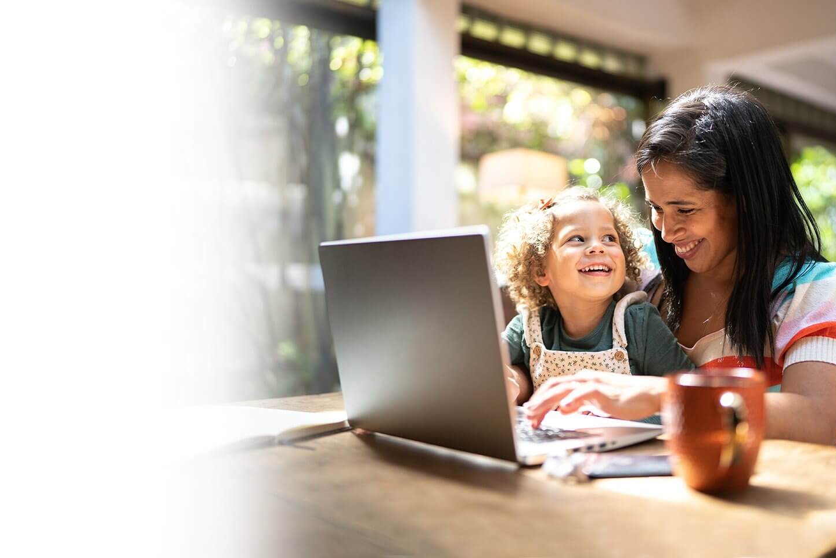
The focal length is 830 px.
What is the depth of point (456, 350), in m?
0.831
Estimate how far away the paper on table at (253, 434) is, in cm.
97.9
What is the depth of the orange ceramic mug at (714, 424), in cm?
65.3
